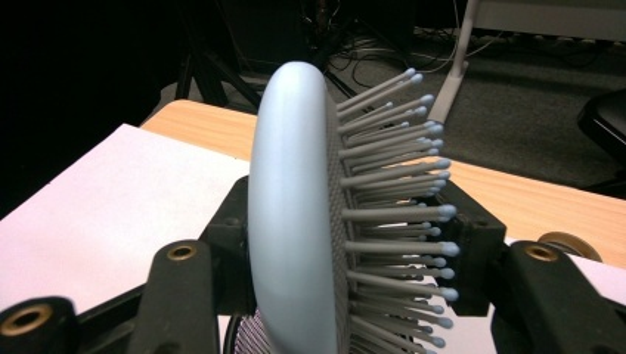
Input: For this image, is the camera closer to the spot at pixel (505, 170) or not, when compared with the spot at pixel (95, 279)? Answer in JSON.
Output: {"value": false}
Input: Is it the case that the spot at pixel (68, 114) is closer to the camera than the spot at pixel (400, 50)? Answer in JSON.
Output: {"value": true}
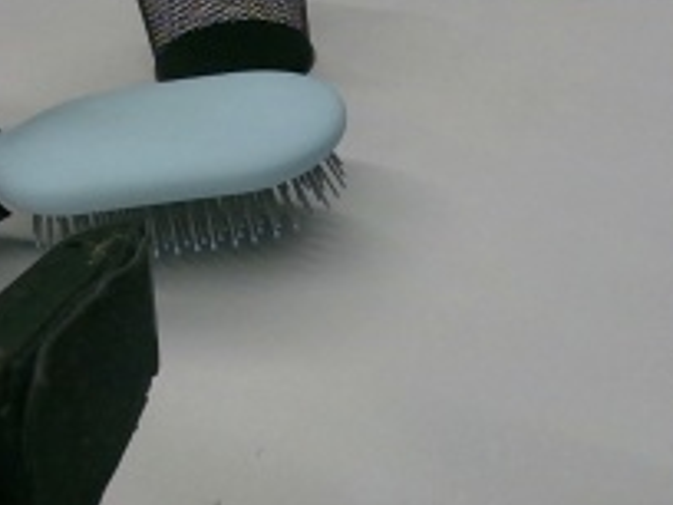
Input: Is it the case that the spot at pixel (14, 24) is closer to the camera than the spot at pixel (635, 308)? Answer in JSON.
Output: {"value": false}
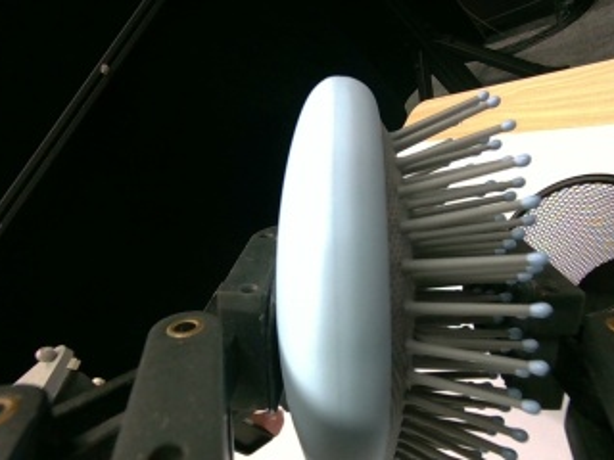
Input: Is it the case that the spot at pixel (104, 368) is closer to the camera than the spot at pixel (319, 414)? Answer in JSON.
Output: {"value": false}
